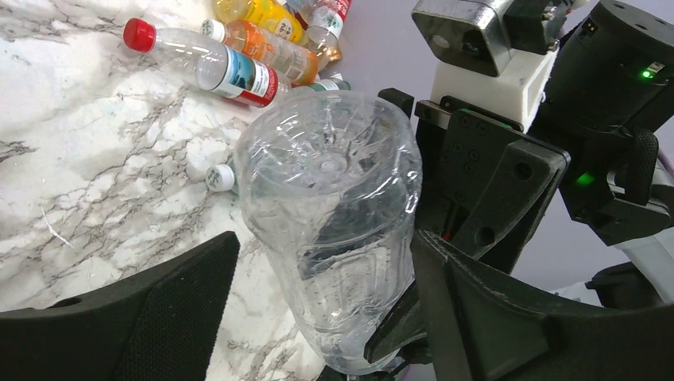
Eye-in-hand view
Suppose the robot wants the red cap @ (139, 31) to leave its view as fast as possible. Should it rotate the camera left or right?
Right.

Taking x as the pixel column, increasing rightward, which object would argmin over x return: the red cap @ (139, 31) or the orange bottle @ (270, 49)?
The red cap.

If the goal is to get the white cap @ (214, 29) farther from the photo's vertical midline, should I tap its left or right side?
Right.

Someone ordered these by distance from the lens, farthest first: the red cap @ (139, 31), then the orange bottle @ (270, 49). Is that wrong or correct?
Wrong.

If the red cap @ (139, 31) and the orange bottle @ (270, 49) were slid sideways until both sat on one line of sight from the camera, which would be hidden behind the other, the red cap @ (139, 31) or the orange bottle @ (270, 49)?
The orange bottle.

